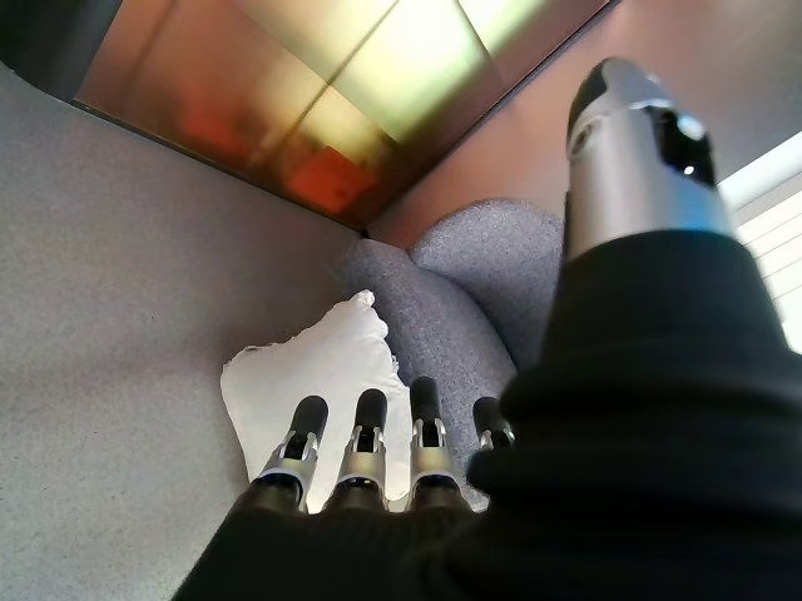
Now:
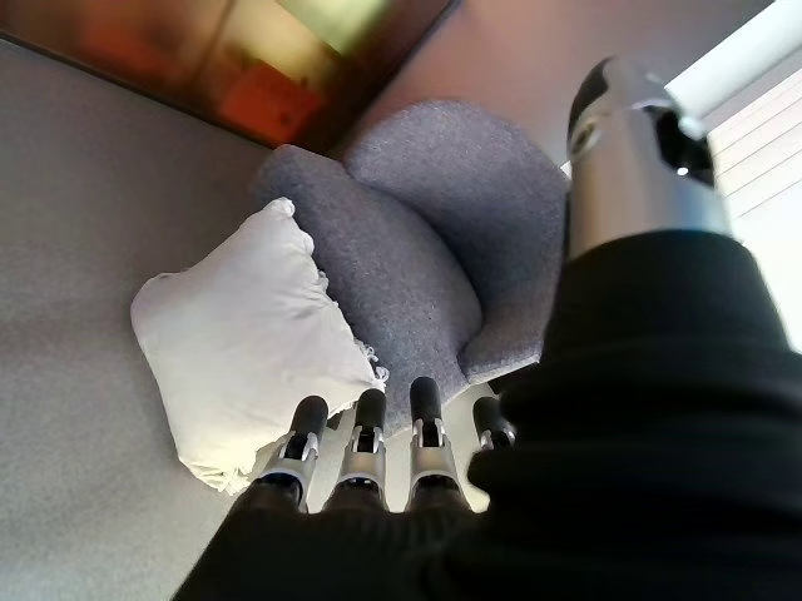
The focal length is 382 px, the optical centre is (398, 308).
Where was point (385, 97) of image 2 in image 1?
[431, 177]
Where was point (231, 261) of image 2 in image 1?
[320, 345]
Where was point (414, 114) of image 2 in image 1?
[473, 213]
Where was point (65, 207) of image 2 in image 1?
[168, 281]
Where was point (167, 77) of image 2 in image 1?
[248, 158]
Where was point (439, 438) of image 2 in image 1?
on the gripper
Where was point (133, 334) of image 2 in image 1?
[222, 403]
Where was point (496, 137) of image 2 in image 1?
[541, 230]
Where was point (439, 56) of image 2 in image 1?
[484, 148]
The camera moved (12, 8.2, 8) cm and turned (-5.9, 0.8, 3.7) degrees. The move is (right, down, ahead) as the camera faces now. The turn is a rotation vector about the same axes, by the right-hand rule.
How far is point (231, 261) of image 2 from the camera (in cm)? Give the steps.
Match in image 1: (320, 345)
Lens distortion: small
With the camera's turn undone = (320, 345) rotated by (5.9, -0.8, -3.7) degrees = (316, 311)
Parallax in x = 316 − 231 = 85 px
Pixels from centre = 316 − 398 = -82 px
Depth = (focal length × move right − pixels from centre × move ahead) / parallax = (382 × 12 − (-82) × 8) / 85 = (4584 − (-656)) / 85 = 5240 / 85 = 61.6 cm
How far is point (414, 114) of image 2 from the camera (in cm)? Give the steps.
Match in image 1: (473, 213)
Lens distortion: small
With the camera's turn undone = (473, 213) rotated by (5.9, -0.8, -3.7) degrees = (462, 166)
Parallax in y = 166 − 114 = 52 px
Pixels from centre = 166 − 308 = -142 px
Depth = (focal length × move down − pixels from centre × move ahead) / parallax = (382 × 8.2 − (-142) × 8) / 52 = (3132.4 − (-1136)) / 52 = 4268.4 / 52 = 82.1 cm
